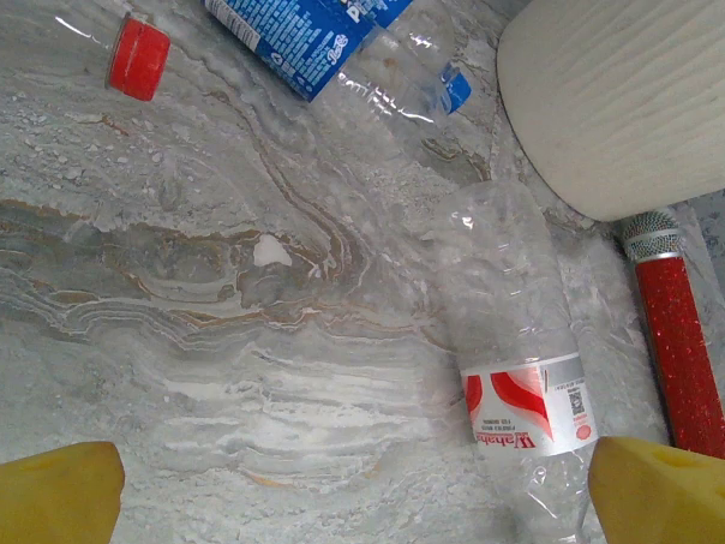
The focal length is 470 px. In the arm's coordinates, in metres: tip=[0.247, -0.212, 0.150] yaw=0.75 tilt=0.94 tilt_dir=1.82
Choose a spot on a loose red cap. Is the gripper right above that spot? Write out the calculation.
Loose red cap: at (139, 57)
Spot straight below the gripper: (180, 460)
Offset right in the picture ≈ -0.047 m
Offset up in the picture ≈ 0.153 m
Picture right, in the arm's axes = (cos(yaw), sin(yaw)) = (cos(0.75), sin(0.75)) = (0.732, 0.682)
Picture up, in the arm's axes = (-sin(yaw), cos(yaw)) = (-0.682, 0.732)
Move = offset right · picture right + offset up · picture up = -0.047 · (0.732, 0.682) + 0.153 · (-0.682, 0.732) = (-0.139, 0.080) m
New position = tip + move = (0.247, -0.212) + (-0.139, 0.080) = (0.108, -0.132) m
Length of the move = √((-0.139)² + 0.080²) = 0.160 m
Lined up (within 0.02 m)? 0.160 ≥ 0.02, so no
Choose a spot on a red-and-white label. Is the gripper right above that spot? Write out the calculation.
Red-and-white label: at (521, 384)
Spot straight below the gripper: (180, 460)
Offset right in the picture ≈ 0.158 m
Offset up in the picture ≈ 0.037 m
Picture right, in the arm's axes = (cos(yaw), sin(yaw)) = (cos(0.75), sin(0.75)) = (0.732, 0.682)
Picture up, in the arm's axes = (-sin(yaw), cos(yaw)) = (-0.682, 0.732)
Move = offset right · picture right + offset up · picture up = 0.158 · (0.732, 0.682) + 0.037 · (-0.682, 0.732) = (0.090, 0.135) m
New position = tip + move = (0.247, -0.212) + (0.090, 0.135) = (0.337, -0.077) m
Length of the move = √(0.090² + 0.135²) = 0.162 m
Lined up (within 0.02 m)? 0.162 ≥ 0.02, so no
